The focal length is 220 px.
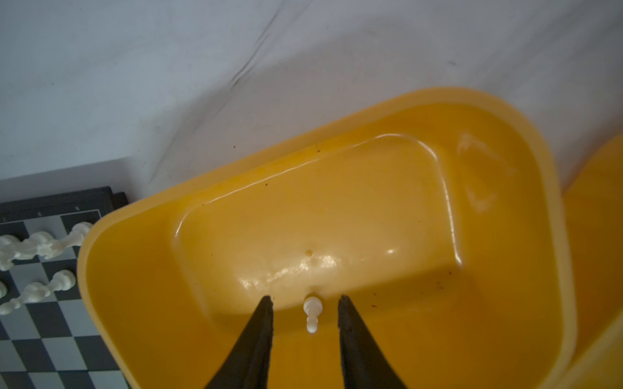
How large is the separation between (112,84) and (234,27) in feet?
0.339

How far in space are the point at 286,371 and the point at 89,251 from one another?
0.157 m

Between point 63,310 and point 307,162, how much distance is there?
249 millimetres

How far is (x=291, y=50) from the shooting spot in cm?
14.7

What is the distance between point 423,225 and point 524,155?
0.270 feet

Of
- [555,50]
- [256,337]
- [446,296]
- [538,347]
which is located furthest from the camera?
[446,296]

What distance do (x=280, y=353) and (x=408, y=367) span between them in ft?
0.329

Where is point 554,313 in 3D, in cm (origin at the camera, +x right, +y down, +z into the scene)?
(11.6, 5.6, 10.1)

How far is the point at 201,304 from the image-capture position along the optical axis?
19.6cm

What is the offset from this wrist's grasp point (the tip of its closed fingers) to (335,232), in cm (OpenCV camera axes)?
(2.6, -1.5, 7.6)

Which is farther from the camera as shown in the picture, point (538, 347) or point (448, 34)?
point (448, 34)

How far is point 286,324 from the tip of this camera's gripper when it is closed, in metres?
0.117

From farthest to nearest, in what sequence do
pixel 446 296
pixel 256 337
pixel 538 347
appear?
pixel 446 296 > pixel 538 347 > pixel 256 337

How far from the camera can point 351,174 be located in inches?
6.25

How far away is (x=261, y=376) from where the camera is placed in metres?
0.073

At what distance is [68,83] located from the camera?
0.551 ft

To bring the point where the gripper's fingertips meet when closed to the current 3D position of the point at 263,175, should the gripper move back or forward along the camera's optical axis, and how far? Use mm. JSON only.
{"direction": "forward", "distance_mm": 71}

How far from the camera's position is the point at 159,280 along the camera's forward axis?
17.0cm

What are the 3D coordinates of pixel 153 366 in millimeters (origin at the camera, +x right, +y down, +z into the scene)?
(-103, 118, 150)

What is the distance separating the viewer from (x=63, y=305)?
0.628 ft

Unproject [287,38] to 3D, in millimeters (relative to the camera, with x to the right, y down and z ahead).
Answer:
(-11, -91, 145)

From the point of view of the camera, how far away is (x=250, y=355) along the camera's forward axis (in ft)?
0.207

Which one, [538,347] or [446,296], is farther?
[446,296]

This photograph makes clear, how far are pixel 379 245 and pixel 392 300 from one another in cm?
4.7

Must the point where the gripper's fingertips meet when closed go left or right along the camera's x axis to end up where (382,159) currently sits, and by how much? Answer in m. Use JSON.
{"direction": "right", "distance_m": 0.057}

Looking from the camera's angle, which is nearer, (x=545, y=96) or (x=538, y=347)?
(x=538, y=347)

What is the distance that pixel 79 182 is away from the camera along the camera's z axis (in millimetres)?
186
